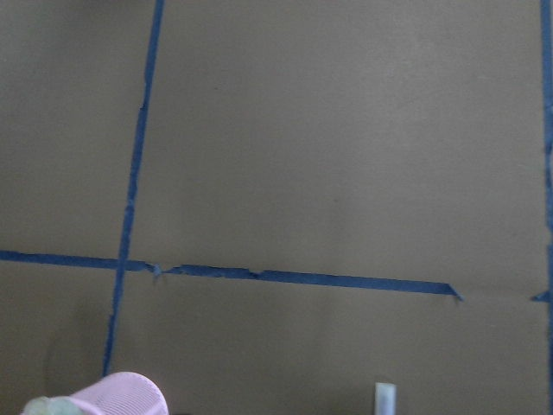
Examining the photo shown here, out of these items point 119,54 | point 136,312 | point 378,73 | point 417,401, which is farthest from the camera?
point 119,54

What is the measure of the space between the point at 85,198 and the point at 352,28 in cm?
32.5

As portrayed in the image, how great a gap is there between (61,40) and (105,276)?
26.8 centimetres

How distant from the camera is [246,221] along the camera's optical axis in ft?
1.265

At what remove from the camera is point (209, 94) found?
0.414 meters

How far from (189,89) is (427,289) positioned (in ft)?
1.002

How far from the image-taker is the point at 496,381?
340 mm

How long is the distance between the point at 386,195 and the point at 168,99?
0.798 ft

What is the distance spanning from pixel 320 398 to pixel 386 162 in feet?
0.734

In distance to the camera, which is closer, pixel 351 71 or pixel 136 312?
pixel 136 312

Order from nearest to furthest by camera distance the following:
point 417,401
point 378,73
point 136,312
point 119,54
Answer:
point 417,401 < point 136,312 < point 378,73 < point 119,54

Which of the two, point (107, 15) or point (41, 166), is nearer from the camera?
point (41, 166)

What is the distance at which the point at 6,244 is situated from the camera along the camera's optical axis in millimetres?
402

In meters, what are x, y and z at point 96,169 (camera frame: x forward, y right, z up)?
(0.409, -0.186, 0.038)

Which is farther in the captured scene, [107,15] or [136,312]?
[107,15]

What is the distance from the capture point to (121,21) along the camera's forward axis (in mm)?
440

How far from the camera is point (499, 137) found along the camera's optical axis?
380mm

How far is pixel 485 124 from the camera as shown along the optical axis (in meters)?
0.383

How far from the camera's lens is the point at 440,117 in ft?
1.274

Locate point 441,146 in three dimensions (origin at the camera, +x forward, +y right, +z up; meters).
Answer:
(0.383, 0.157, 0.057)

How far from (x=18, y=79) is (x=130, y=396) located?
0.354 metres

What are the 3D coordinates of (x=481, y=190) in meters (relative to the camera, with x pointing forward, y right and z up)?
(0.372, 0.190, 0.014)

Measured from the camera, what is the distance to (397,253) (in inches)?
14.47
